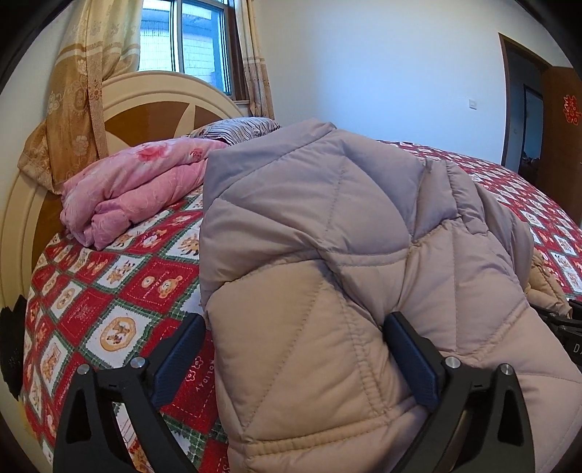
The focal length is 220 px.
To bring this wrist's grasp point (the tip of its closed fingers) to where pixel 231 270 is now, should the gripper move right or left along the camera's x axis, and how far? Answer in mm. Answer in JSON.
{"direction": "left", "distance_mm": 31}

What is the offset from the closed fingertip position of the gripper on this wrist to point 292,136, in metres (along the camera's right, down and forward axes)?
(0.000, -0.111, 0.005)

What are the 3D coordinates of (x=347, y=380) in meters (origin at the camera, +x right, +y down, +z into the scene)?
(0.022, 0.052, 0.077)

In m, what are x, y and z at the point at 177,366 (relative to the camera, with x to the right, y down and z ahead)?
(-0.048, 0.049, 0.075)

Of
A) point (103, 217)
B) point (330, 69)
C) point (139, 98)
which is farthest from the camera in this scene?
point (330, 69)

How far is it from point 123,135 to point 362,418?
111.9cm

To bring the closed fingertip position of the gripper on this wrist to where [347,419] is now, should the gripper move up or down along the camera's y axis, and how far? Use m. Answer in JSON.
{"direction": "down", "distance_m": 0.030}

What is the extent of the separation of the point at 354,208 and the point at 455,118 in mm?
2387

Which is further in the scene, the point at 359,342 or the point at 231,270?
the point at 231,270

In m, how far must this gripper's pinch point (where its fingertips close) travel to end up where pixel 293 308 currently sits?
0.04

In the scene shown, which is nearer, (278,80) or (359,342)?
(359,342)

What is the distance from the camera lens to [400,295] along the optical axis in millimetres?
110

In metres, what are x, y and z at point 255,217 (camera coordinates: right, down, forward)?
(-0.020, -0.017, 0.113)

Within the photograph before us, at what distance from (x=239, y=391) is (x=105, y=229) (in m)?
0.46

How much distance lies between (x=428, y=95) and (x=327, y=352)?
237.5cm

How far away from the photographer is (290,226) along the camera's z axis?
0.11 metres

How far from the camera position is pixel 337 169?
0.410ft

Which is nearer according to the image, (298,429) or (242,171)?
(298,429)

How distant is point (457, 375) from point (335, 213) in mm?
94

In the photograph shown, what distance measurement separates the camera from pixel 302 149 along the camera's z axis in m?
0.13

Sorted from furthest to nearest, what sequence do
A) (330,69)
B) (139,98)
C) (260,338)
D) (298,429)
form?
(330,69) → (139,98) → (260,338) → (298,429)

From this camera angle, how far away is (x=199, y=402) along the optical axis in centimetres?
13.1

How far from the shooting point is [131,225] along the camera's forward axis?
404mm

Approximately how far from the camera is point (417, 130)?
168.1 cm

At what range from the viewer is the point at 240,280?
0.11 meters

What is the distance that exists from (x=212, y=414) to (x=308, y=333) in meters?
0.12

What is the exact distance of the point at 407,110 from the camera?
160.7cm
